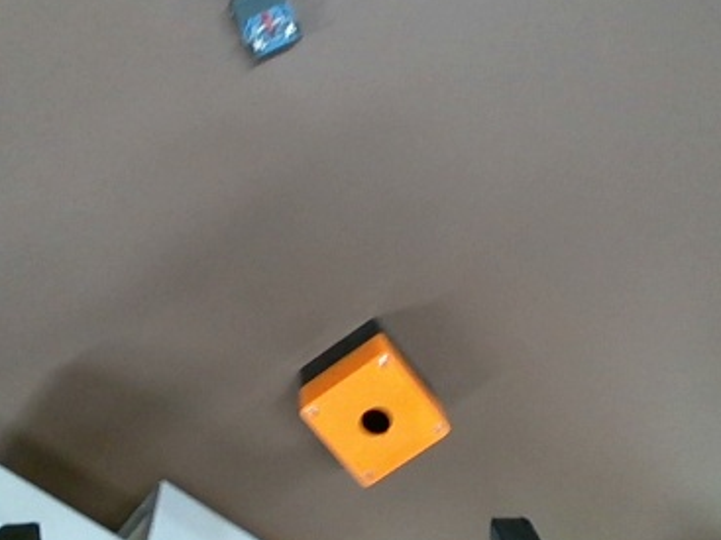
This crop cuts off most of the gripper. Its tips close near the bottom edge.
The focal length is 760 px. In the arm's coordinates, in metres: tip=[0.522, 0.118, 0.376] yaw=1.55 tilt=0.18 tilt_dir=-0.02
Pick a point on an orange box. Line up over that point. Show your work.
Orange box: pixel (366, 403)
Where the gripper would land: (295, 183)
Offset right in the picture ≈ 0.047 m
Offset up in the picture ≈ -0.138 m
Picture right, in the arm's axes = (cos(yaw), sin(yaw)) = (cos(1.55), sin(1.55)) = (0.021, 1.000)
Picture up, in the arm's axes = (-sin(yaw), cos(yaw)) = (-1.000, 0.021)
Move = offset right · picture right + offset up · picture up = 0.047 · (0.021, 1.000) + (-0.138) · (-1.000, 0.021) = (0.139, 0.044) m
Target = tip + move = (0.522, 0.118) + (0.139, 0.044) = (0.661, 0.162) m
Distance to move = √(0.139² + 0.044²) = 0.146 m
Lined up to begin with (within 0.02 m)? 0.146 ≥ 0.02, so no
